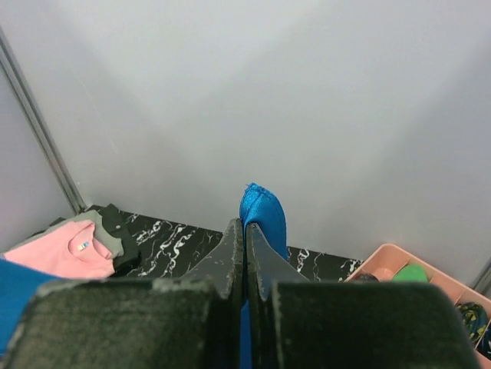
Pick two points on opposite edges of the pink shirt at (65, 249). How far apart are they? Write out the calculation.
True size ~ 24.2 cm
Edge pixels: (14, 249), (107, 249)
Size in pixels = 107 - 14 = 93 px
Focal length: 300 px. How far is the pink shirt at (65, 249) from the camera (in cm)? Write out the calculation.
Distance from the camera = focal length * true size / size in pixels = 300 * 24.2 / 93 = 78.1 cm
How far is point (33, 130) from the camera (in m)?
0.835
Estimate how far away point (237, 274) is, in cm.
8.4
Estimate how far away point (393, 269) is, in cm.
73.0
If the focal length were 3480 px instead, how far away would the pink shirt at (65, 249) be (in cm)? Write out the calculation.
Distance from the camera = focal length * true size / size in pixels = 3480 * 24.2 / 93 = 905.5 cm
